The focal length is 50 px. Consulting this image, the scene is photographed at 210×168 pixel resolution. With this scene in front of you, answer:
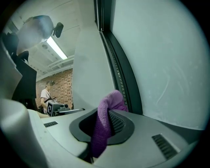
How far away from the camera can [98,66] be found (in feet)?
1.115

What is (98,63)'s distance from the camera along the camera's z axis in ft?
1.129

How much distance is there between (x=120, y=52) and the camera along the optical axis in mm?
254

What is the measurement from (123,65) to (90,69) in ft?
0.743

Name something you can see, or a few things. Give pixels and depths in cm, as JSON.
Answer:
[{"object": "cloth", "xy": [105, 118], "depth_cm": 8.4}]

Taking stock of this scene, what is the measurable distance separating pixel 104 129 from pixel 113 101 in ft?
0.199

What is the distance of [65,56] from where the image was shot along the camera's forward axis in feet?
7.102

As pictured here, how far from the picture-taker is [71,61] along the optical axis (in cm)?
248.5

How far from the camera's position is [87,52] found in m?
0.365

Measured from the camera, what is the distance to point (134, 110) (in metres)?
0.194

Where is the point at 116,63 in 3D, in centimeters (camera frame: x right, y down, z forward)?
(5.7, -10.7, 24.5)

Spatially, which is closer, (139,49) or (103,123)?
(103,123)

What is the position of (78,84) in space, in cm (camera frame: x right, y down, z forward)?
(-18.3, 0.6, 31.9)

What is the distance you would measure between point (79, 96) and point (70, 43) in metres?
2.995

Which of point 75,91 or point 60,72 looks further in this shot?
point 60,72

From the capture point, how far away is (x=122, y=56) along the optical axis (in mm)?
249

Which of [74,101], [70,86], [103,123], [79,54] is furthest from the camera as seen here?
[70,86]

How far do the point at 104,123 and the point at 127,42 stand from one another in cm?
33.8
